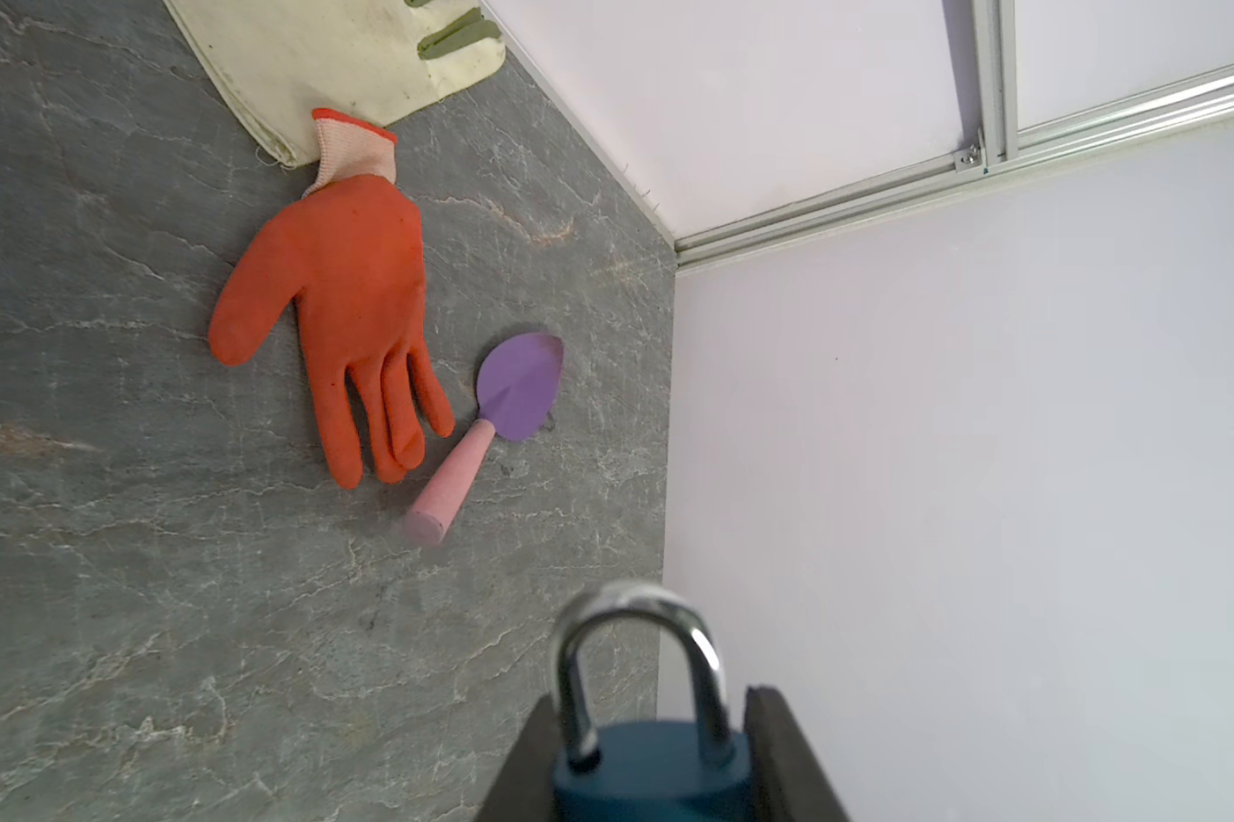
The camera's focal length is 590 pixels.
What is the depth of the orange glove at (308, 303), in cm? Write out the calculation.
True span ≈ 12.1 cm
Opposite edges: (212, 320), (425, 284)
Apparent span = √((425 − 212)² + (320 − 284)²) = 216 px
Depth = focal length × true span / apparent span = 590 × 12.1 / 216 = 33.1 cm
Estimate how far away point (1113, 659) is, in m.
0.499
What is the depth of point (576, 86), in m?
0.617
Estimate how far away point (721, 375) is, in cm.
76.0
